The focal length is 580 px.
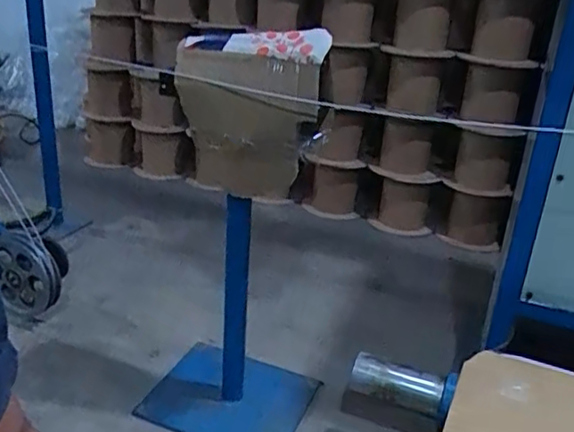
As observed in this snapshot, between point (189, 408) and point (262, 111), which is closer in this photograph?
point (262, 111)

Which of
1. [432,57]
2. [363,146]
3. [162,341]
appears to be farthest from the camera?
[363,146]

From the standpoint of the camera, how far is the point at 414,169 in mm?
2862

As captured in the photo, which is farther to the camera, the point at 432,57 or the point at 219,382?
the point at 432,57

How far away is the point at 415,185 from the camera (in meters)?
2.90

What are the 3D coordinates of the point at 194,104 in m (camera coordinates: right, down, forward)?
(-0.208, -0.250, 1.308)

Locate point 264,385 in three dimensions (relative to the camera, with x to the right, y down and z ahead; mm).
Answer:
(-73, 539, 1850)

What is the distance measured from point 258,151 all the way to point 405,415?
80.6 cm

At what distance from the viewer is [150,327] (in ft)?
6.83

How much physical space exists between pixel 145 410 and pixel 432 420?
0.84 m

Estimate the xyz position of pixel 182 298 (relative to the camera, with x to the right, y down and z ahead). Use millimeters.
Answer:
(-398, 314, 2204)

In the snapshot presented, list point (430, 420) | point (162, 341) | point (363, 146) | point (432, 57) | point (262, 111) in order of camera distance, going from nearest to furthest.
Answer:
1. point (262, 111)
2. point (430, 420)
3. point (162, 341)
4. point (432, 57)
5. point (363, 146)

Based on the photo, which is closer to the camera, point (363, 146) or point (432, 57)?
point (432, 57)

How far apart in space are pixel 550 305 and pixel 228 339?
861 millimetres

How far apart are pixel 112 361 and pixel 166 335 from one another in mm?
197

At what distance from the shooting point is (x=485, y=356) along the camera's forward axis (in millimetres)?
815

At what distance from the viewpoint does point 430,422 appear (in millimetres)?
1486

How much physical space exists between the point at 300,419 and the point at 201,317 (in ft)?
1.78

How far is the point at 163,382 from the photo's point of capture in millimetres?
1824

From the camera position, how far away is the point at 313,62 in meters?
1.21

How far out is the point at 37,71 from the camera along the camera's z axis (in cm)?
242.2

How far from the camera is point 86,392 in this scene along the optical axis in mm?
1830

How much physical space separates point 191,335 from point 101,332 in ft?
1.12
